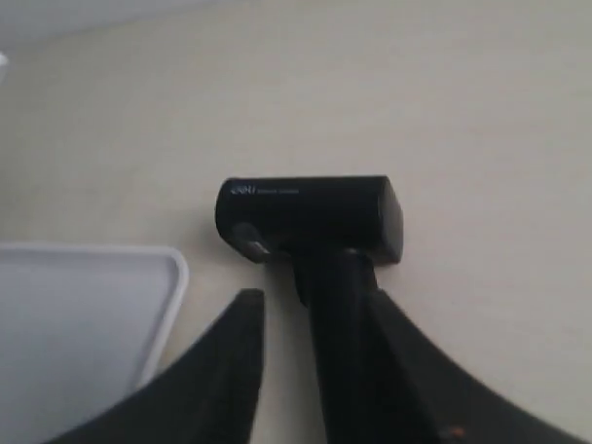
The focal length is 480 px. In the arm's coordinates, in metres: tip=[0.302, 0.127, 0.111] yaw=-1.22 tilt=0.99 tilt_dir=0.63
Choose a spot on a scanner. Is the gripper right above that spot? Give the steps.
Scanner: at (312, 210)
Spot straight below the gripper: (424, 416)
Error right in the image ≈ -0.036 m
Error up in the image ≈ 0.090 m
Image right, in the arm's axes = (cos(yaw), sin(yaw)) = (cos(-1.22), sin(-1.22)) = (0.344, -0.939)
Image up, in the arm's axes = (-sin(yaw), cos(yaw)) = (0.939, 0.344)
Move = error right * image right + error up * image up = -0.036 * (0.344, -0.939) + 0.090 * (0.939, 0.344) = (0.072, 0.065) m
Goal = tip + move = (0.302, 0.127) + (0.072, 0.065) = (0.374, 0.192) m
Length of the move = sqrt(0.072^2 + 0.065^2) = 0.097 m
Lined up (within 0.02 m)? 0.097 >= 0.02, so no
